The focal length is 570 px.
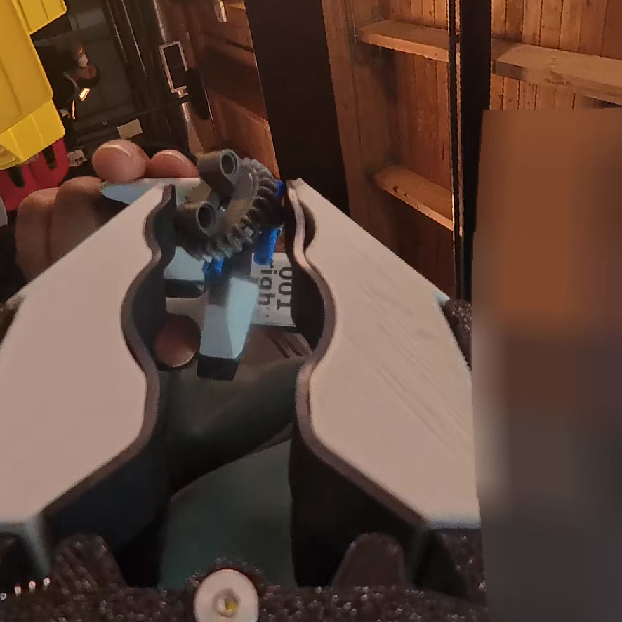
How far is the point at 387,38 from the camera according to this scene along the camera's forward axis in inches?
152.45

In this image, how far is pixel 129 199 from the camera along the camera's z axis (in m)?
0.20

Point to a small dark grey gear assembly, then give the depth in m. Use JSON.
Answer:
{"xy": [223, 219], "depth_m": 0.130}

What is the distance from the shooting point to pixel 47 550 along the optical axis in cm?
6.4

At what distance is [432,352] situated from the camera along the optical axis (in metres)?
0.09

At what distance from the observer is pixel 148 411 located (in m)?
0.07

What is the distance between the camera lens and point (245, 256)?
0.484 feet

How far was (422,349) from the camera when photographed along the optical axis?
9.0 centimetres
